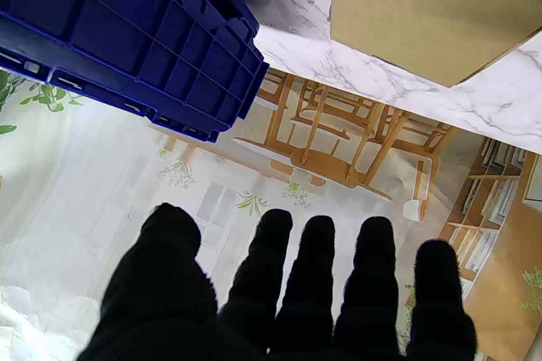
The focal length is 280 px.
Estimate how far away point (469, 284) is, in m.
0.631
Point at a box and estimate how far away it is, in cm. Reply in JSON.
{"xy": [123, 56], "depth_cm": 17.8}
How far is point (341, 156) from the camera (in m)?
0.701
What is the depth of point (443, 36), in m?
0.162
